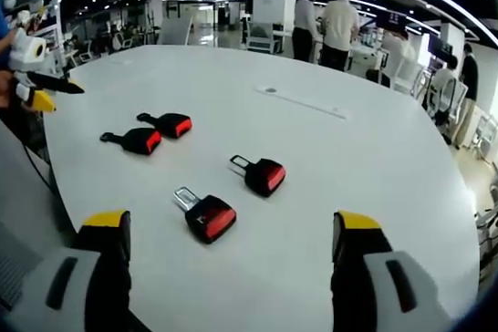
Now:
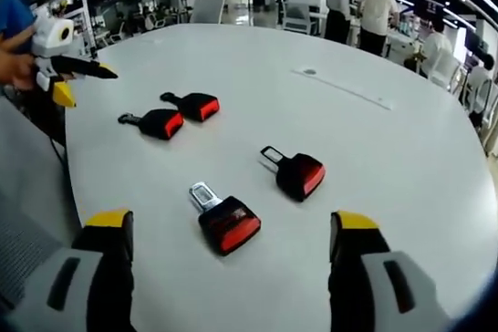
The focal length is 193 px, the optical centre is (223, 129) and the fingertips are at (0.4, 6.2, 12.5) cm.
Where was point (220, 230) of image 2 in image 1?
[204, 223]
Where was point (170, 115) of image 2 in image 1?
[149, 133]
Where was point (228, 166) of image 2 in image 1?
[203, 173]
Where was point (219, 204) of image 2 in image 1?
[200, 202]
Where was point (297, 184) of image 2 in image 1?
[263, 183]
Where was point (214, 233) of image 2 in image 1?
[199, 225]
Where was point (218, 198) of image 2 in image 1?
[198, 198]
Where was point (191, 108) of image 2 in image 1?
[168, 127]
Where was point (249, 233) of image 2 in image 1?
[228, 224]
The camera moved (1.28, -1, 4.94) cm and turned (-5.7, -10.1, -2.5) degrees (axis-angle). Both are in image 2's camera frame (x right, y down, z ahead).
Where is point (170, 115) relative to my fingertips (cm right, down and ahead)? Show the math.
In image 1: (149, 133)
Lens distortion: too large to triangulate
Estimated depth ≈ 31.1 cm
Right of the camera ≈ -8.9 cm
Down from the camera ≈ -2.3 cm
Offset = (right, down, depth) - fingertips = (-8.9, -2.3, 31.1) - (0.4, 6.2, 12.5) = (-9.3, -8.5, 18.6) cm
Would closing now pinch that exact spot? no
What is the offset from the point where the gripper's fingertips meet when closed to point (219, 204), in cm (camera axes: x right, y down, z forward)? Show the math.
In image 1: (200, 202)
Lens distortion: small
Corrected for the turn = (200, 202) rotated by (5.7, 10.1, 2.5) degrees = (232, 180)
Shift in y = 180 - 204 = -24 px
Pixels from centre = 180 - 129 = 51 px
Depth = (focal length × move down - pixels from centre × move ahead) / shift = (193 × (-1) - 51 × 4.94) / (-24) = (-193 - 251.94) / (-24) = -444.94 / (-24) = 18.5 cm
Right of the camera ≈ -0.5 cm
Down from the camera ≈ 7.7 cm
Offset = (right, down, depth) - fingertips = (-0.5, 7.7, 18.5) - (0.4, 6.2, 12.5) = (-0.9, 1.5, 6.0) cm
Would closing now pinch that exact spot? no
